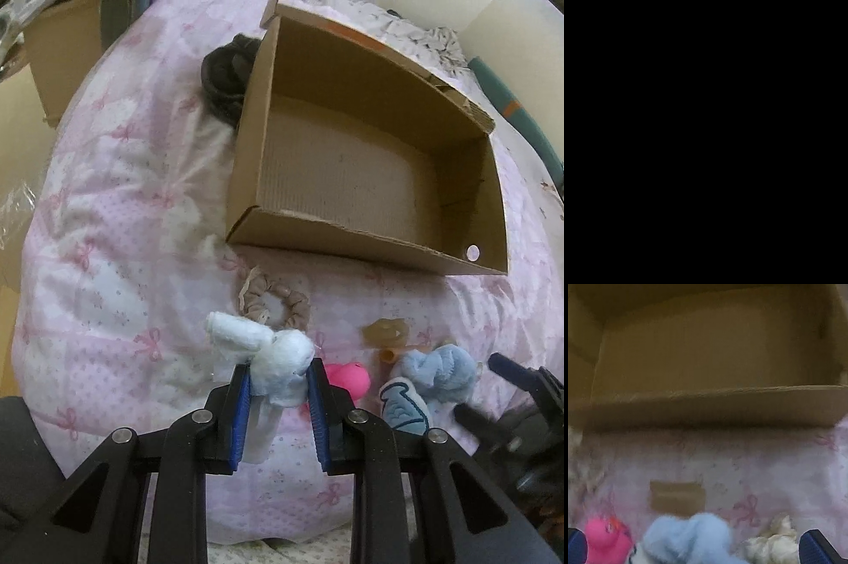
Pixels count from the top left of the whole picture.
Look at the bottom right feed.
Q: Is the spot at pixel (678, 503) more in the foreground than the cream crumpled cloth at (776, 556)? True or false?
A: false
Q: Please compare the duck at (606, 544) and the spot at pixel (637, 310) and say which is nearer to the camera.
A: the duck at (606, 544)
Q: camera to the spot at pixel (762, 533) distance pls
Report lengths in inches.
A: 7 in
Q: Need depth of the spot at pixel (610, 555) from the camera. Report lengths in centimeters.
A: 18 cm
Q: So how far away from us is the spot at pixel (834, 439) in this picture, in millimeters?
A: 193 mm
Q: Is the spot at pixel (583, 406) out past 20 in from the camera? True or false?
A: false
